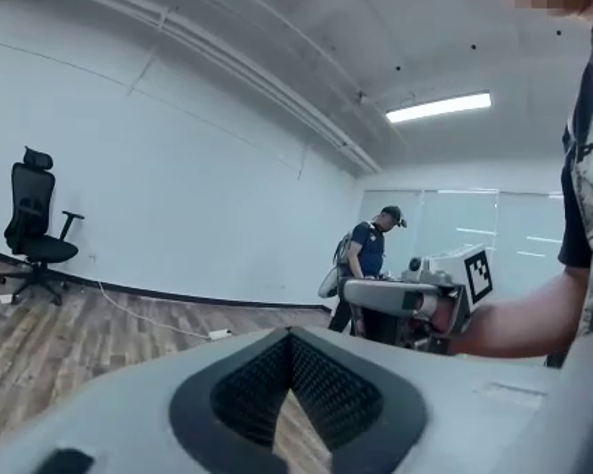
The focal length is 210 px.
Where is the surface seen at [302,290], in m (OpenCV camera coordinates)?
(0.108, 0.874, 3.436)

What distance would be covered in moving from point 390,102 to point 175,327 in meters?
4.117

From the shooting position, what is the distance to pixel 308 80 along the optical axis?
2.515 metres

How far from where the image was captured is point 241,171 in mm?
2553

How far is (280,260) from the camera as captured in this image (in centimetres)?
309.8

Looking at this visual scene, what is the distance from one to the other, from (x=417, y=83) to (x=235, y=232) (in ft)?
10.906

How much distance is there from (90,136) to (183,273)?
5.899 feet

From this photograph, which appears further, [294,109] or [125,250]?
[294,109]

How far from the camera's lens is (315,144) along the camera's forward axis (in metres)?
3.299

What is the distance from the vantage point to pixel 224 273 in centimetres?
257.6

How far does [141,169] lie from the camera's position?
181.6 cm

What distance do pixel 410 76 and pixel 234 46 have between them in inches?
93.77

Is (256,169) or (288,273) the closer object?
(256,169)

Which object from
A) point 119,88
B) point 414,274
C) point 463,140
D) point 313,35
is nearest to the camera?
point 414,274

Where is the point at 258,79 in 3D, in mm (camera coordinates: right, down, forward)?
(-411, -1797, 2028)

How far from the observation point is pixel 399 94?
2.656 metres

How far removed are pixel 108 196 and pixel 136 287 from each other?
101.2cm

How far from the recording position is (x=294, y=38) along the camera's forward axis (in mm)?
2048

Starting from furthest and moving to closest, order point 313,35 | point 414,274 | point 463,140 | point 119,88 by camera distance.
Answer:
1. point 463,140
2. point 313,35
3. point 119,88
4. point 414,274

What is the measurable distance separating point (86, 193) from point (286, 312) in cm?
291.5

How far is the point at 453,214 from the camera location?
8.736ft

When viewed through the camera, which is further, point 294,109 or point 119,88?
point 294,109

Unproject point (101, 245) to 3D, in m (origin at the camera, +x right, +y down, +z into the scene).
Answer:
(-1.960, 0.106, 1.650)
